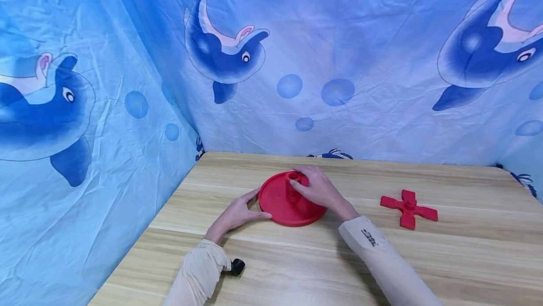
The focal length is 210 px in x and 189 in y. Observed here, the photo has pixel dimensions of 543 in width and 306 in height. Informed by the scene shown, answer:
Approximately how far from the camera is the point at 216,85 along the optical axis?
615mm

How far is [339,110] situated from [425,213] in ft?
1.221

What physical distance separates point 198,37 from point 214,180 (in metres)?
0.458

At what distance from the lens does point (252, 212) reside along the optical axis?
52.3cm

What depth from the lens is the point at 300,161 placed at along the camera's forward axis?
72.8 cm

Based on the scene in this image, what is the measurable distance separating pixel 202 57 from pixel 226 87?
0.103 meters

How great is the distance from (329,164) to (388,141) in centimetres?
20.0

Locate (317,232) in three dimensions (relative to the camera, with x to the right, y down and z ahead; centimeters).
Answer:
(11.4, 21.7, 50.0)

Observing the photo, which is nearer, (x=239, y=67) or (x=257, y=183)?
(x=239, y=67)

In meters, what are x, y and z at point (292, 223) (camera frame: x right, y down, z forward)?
(0.054, 0.199, 0.519)

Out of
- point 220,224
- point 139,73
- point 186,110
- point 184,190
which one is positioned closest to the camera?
point 220,224

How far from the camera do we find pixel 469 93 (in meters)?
0.496

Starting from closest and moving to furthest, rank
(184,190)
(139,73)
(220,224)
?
1. (220,224)
2. (139,73)
3. (184,190)

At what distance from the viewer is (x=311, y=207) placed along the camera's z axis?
0.553 meters

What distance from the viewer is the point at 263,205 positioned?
57.5 cm

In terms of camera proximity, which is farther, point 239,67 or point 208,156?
point 208,156

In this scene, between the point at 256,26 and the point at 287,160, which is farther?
the point at 287,160

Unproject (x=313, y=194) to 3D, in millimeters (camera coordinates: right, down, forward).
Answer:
(94, 103, 455)

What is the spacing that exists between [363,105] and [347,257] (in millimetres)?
436

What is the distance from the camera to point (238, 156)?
0.783 meters

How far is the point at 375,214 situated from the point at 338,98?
36.1 cm

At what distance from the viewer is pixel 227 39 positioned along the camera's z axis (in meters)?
0.518

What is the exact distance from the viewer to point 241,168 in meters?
0.726
